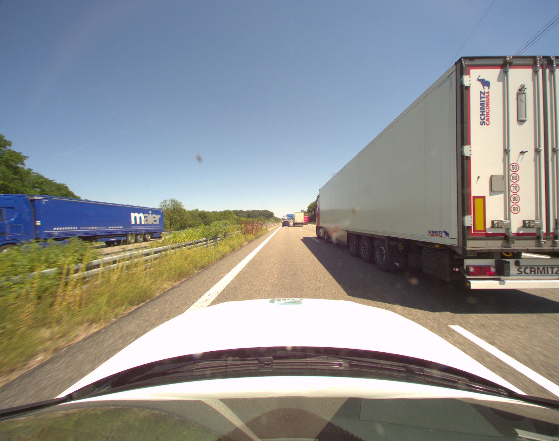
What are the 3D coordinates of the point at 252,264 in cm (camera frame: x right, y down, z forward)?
(-106, 156, 723)

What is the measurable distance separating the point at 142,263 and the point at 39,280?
2290 millimetres

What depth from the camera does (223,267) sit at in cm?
696

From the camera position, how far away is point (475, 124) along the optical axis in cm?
299

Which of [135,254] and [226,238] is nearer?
[135,254]

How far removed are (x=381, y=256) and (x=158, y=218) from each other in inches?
1079

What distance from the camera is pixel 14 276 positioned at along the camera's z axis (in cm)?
299

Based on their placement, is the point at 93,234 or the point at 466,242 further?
the point at 93,234

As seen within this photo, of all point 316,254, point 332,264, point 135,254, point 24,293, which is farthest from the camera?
point 316,254

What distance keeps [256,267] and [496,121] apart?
618cm

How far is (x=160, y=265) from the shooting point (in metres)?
5.89

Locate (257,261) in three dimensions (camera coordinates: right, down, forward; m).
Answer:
(-0.99, 1.57, 7.95)

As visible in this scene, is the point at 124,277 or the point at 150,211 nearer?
the point at 124,277

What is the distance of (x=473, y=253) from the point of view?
3.75m

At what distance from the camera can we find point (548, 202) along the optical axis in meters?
2.27

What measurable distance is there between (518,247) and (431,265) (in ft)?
7.22

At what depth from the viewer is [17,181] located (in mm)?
46681

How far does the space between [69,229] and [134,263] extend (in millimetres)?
15504

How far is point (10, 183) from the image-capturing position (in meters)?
43.4

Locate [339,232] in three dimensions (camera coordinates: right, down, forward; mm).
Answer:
(2940, 692, 10959)

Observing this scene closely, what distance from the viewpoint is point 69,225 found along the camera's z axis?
50.6ft

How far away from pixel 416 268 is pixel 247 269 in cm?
453

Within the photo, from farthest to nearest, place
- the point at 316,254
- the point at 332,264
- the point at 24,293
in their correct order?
the point at 316,254
the point at 332,264
the point at 24,293
